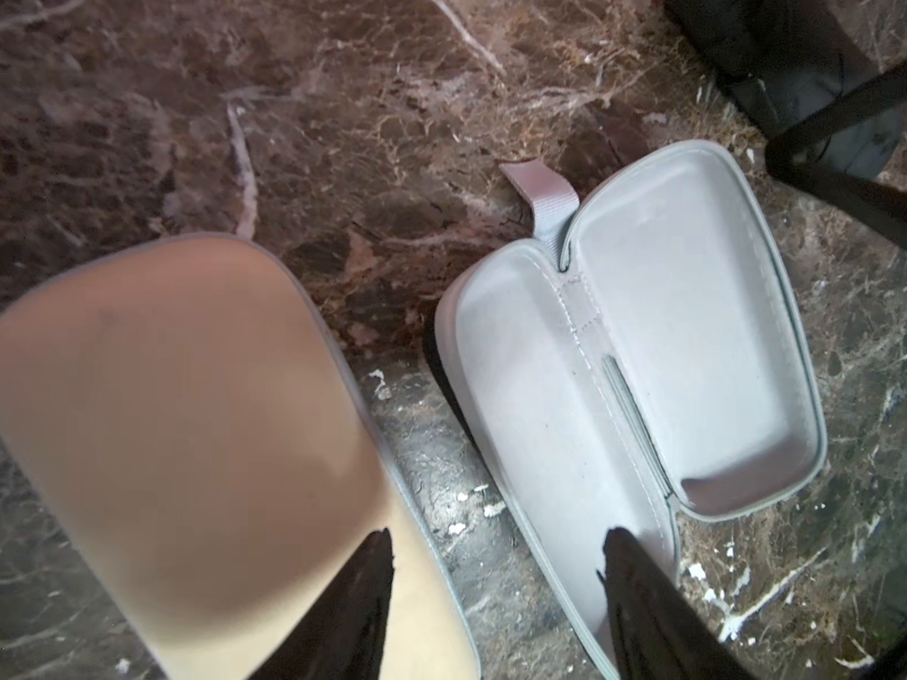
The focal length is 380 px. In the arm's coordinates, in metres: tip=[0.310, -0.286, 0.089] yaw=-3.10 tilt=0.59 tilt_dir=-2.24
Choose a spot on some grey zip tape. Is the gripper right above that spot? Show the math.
Grey zip tape: at (545, 190)
Going straight down, the gripper lands at: (423, 452)
Error right in the picture ≈ 0.049 m
Error up in the picture ≈ 0.103 m
Picture right, in the arm's axes = (cos(yaw), sin(yaw)) = (cos(-3.10), sin(-3.10)) = (-0.999, -0.042)
Picture up, in the arm's axes = (-sin(yaw), cos(yaw)) = (0.042, -0.999)
Move = error right × picture right + error up × picture up = 0.049 × (-0.999, -0.042) + 0.103 × (0.042, -0.999) = (-0.045, -0.105) m
Target = tip + move = (0.310, -0.286) + (-0.045, -0.105) = (0.265, -0.391) m
Length of the move = √((-0.045)² + (-0.105)²) = 0.114 m
Lined up (within 0.02 m)? 0.114 ≥ 0.02, so no
